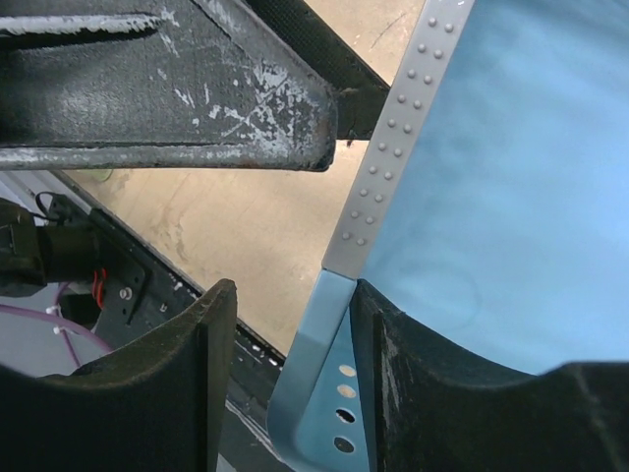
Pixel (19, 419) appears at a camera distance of 1.5 in.
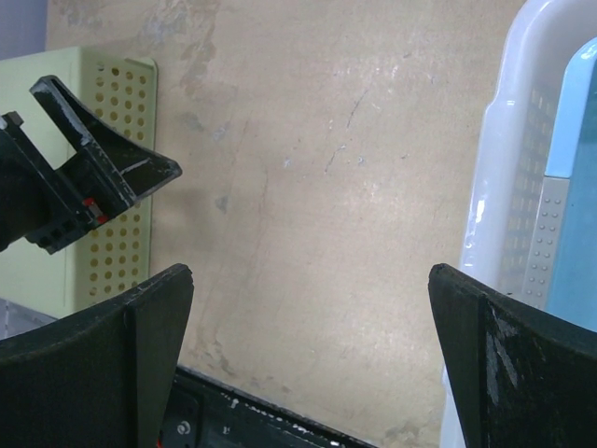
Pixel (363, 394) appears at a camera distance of 13.1 in.
